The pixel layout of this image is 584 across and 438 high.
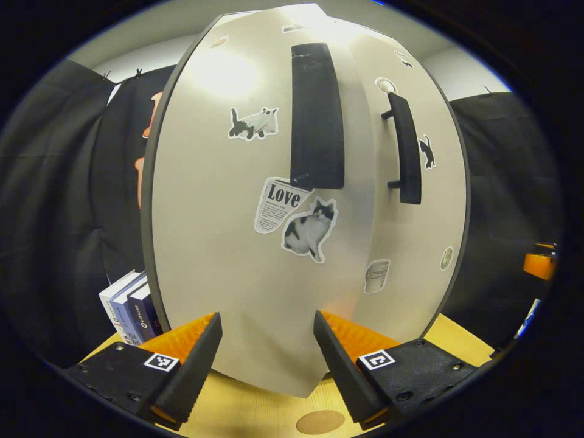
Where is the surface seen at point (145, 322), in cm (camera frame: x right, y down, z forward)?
(-24.9, 20.7, 22.0)

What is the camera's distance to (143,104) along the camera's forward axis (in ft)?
1.804

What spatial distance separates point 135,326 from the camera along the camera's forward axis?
21.3 centimetres

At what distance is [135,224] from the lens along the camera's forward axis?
2.009 feet

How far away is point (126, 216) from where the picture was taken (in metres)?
0.597

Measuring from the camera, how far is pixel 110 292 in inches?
8.39

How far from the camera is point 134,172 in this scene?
1.909 feet

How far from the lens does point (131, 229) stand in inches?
23.96

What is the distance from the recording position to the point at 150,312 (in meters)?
0.230

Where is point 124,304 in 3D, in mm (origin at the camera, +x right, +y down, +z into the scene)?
(-275, 165, 203)

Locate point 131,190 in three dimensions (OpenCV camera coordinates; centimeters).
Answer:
(-65.3, -13.8, 58.9)

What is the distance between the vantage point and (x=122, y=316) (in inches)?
7.91
